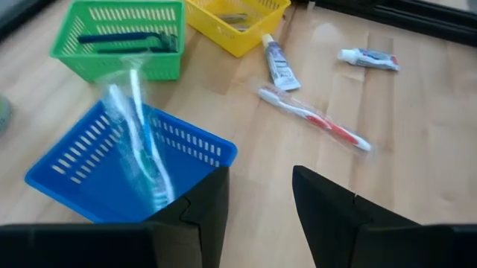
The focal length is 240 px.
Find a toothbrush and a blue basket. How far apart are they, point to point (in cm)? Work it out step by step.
Toothbrush: pixel (269, 96), depth ≈ 32.8 cm
Blue basket: pixel (77, 174), depth ≈ 24.4 cm
Gap across the image ≈ 22.6 cm
Depth gap = 32.8 - 24.4 = 8.4 cm
Total distance = sqrt(gap across the image^2 + depth gap^2) = sqrt(22.6^2 + 8.4^2) = 24.1 cm
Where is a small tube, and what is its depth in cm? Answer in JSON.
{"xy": [285, 82], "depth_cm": 34.4}
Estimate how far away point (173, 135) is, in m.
0.260
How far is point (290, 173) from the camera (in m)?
0.282
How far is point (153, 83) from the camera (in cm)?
33.4
